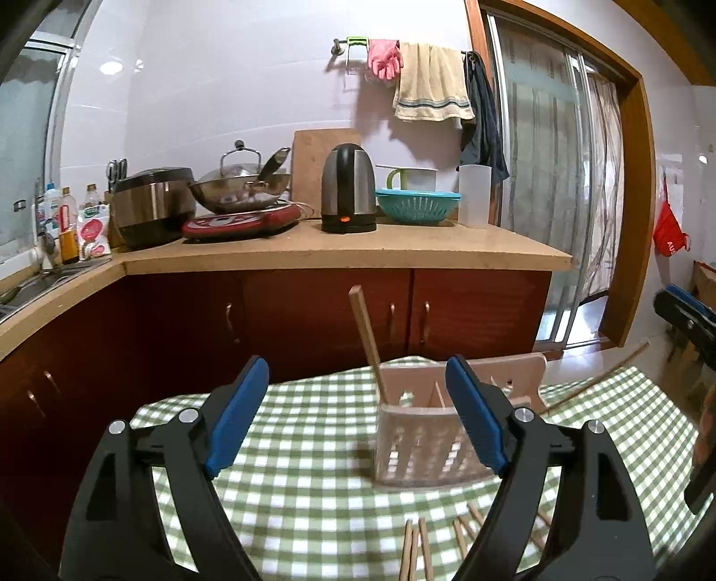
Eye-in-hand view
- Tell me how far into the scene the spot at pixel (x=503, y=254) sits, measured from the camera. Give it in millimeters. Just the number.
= 517
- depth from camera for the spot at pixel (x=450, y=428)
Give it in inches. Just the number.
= 7.9
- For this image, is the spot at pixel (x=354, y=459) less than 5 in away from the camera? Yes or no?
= no
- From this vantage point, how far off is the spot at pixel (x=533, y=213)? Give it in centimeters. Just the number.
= 129.4
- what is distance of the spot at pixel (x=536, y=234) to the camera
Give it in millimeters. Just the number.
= 1331
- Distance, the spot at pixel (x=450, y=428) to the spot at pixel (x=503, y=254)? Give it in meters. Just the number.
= 0.434
